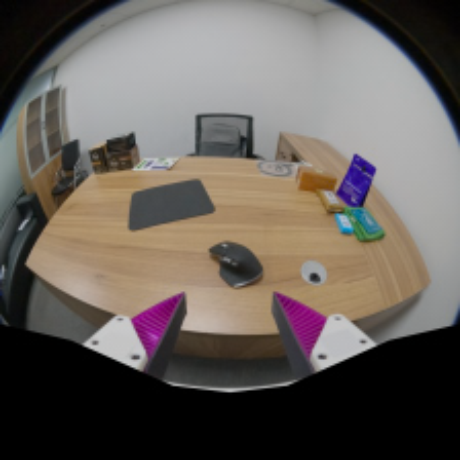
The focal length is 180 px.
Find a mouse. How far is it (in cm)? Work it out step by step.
Pixel: (241, 267)
Endpoints: (220, 270), (253, 254)
Apparent size = sqrt((253 - 220)^2 + (270 - 254)^2) = 37 px
Real size ≈ 7.6 cm
Depth = focal length * real size / apparent size = 180 * 7.6 / 37 = 37.0 cm
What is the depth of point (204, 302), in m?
0.319
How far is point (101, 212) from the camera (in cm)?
49.1
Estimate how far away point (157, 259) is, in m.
0.382
